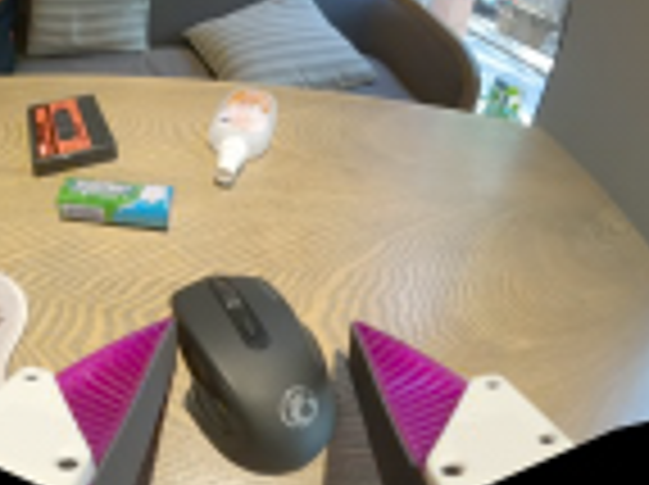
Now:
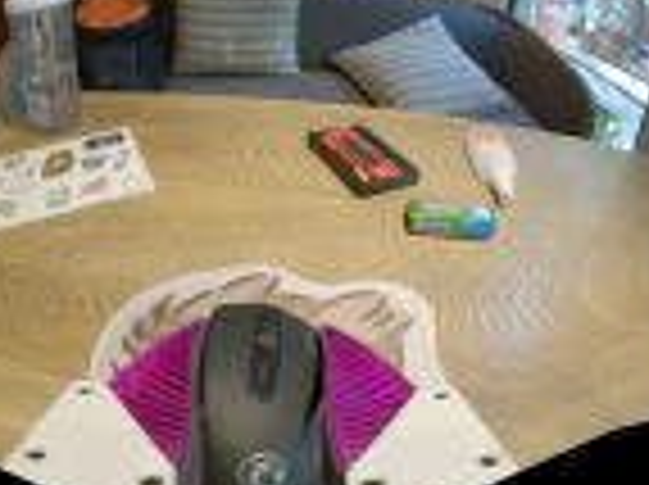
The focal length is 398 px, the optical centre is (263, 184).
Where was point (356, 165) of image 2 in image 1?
[43, 139]
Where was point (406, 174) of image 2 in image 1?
[98, 148]
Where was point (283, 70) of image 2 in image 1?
[131, 47]
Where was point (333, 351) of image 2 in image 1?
moved
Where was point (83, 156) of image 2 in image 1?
out of view
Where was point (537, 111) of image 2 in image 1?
[411, 82]
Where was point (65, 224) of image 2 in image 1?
out of view
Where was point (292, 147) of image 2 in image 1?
[12, 123]
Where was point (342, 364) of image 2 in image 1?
on the gripper
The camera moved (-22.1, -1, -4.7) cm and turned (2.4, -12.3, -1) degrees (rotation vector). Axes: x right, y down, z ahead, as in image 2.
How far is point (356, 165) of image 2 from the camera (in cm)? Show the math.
Match in image 1: (43, 139)
Lens distortion: too large to triangulate
Depth by eye ≈ 40.7 cm
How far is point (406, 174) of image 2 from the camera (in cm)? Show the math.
Match in image 1: (98, 148)
Lens distortion: too large to triangulate
Depth by eye ≈ 39.6 cm
